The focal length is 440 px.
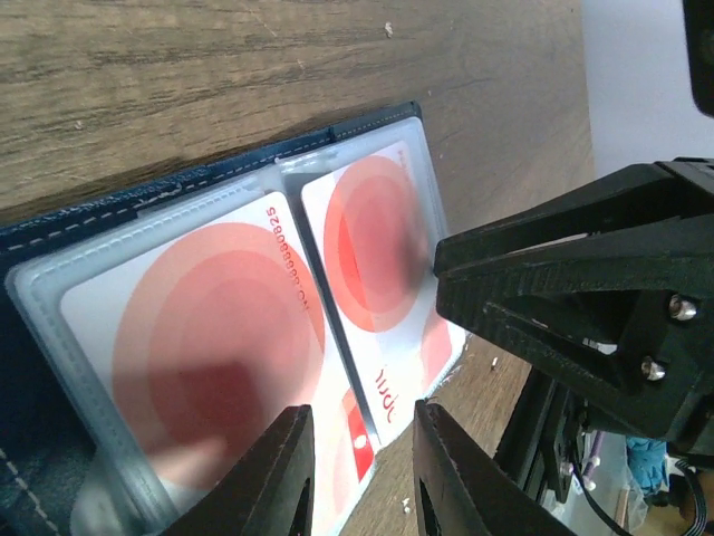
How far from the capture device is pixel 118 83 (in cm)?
8.6

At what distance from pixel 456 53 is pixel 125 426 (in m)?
0.21

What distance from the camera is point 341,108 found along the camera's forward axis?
0.14 m

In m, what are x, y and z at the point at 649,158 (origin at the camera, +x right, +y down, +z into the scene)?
(0.365, -0.144, 0.547)

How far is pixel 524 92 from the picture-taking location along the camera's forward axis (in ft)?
1.00

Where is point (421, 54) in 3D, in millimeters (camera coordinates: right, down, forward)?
(25, -93, 185)

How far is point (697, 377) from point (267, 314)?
0.374 ft

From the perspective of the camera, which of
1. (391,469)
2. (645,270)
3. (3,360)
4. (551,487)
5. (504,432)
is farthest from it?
(551,487)

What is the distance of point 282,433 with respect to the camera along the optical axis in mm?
77

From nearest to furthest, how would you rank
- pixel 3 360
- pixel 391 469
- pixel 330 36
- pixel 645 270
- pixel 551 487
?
pixel 3 360, pixel 645 270, pixel 330 36, pixel 391 469, pixel 551 487

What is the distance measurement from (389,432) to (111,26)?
0.13 m

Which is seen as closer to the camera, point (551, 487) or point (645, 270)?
point (645, 270)

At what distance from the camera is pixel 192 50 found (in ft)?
0.32

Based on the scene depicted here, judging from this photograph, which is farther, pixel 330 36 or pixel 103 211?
pixel 330 36

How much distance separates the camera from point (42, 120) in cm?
7.5

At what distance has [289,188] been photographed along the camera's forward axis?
0.11 meters

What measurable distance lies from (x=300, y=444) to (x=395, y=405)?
6.6cm

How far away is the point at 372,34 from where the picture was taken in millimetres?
156

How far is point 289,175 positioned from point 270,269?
24mm

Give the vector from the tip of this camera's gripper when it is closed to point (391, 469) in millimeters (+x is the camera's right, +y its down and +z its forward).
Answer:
(10, 39, 67)

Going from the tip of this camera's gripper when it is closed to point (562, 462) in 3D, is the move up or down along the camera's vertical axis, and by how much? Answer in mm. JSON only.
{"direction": "down", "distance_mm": 110}

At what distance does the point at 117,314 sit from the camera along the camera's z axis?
75mm

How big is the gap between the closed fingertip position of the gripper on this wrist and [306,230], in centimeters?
5.0

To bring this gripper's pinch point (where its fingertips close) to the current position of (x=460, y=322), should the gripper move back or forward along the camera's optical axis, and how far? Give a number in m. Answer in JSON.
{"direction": "forward", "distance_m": 0.044}

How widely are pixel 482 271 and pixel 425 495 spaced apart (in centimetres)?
6.6

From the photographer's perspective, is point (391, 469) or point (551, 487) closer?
point (391, 469)

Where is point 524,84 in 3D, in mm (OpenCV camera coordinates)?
(116, -133, 307)
